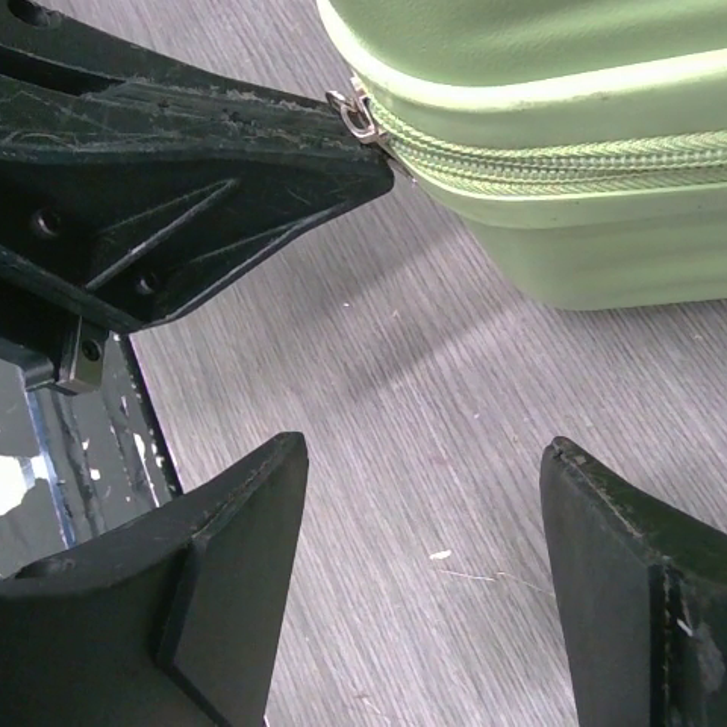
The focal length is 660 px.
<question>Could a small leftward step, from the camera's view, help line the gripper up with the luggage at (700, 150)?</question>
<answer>no</answer>
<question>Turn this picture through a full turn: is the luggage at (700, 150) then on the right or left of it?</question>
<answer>right</answer>
